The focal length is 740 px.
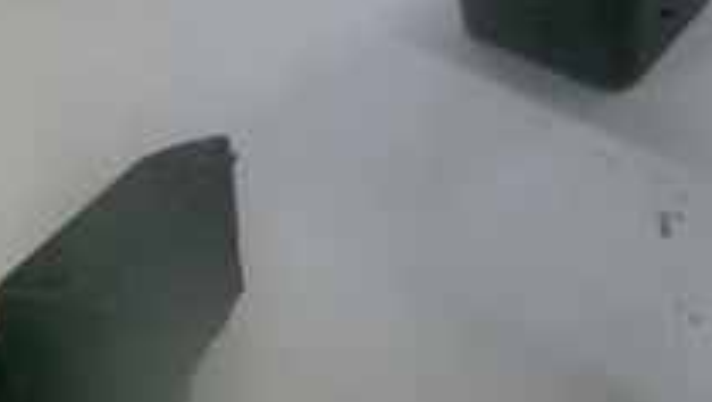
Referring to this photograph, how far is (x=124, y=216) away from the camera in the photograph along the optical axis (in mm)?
80

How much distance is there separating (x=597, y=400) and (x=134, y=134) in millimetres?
147

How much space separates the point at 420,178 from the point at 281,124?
0.155 ft

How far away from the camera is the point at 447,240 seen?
173mm

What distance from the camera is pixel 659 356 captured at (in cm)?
14.3

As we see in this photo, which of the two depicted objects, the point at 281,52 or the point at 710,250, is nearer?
the point at 710,250

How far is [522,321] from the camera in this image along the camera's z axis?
0.510ft

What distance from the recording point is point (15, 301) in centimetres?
6.8

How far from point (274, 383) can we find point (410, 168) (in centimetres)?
6.2

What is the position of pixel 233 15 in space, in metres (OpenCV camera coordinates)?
(-0.040, -0.063, 0.251)

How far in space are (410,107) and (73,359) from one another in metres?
0.146

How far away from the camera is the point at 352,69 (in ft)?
0.720

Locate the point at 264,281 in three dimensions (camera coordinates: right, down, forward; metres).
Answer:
(-0.020, 0.018, 0.178)

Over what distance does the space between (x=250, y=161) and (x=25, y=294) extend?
0.452 feet

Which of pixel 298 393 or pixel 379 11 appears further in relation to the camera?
pixel 379 11

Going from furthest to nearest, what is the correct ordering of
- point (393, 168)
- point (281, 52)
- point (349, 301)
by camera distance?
point (281, 52) → point (393, 168) → point (349, 301)

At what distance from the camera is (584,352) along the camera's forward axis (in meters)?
0.148

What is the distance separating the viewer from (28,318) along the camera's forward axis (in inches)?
2.70

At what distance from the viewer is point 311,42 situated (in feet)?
0.764

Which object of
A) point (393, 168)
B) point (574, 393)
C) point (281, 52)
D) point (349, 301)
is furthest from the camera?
point (281, 52)

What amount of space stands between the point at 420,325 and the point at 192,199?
85 mm

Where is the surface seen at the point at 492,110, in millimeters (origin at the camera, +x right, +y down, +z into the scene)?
(37, -24, 196)

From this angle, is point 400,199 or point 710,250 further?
point 400,199
